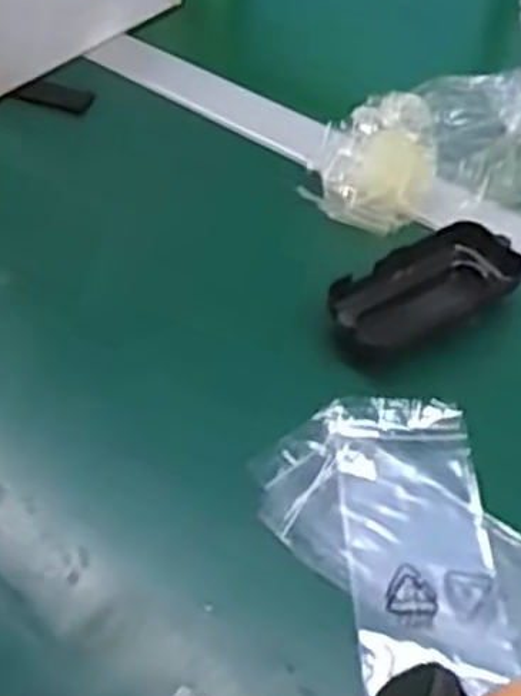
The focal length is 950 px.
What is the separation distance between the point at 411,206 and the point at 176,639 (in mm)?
295

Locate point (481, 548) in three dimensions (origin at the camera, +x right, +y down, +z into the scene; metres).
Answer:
(0.099, 0.090, 0.454)

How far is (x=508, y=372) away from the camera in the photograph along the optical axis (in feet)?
1.804

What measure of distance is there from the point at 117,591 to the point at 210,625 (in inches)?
1.81

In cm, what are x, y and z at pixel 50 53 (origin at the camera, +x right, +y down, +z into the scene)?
(-15.8, -22.2, 69.3)

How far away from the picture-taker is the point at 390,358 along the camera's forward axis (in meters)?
0.535

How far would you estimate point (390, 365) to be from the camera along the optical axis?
0.535 m

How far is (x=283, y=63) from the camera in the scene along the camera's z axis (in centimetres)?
232.9

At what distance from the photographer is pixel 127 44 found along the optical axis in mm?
708

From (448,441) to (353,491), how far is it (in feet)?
0.182

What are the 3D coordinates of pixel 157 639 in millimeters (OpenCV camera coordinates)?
(-45, 126, 422)

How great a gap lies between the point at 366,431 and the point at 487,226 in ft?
0.493

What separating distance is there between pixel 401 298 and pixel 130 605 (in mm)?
225

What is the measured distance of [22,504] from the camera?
464mm

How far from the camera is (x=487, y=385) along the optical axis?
21.56 inches

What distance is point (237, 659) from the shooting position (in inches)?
16.44
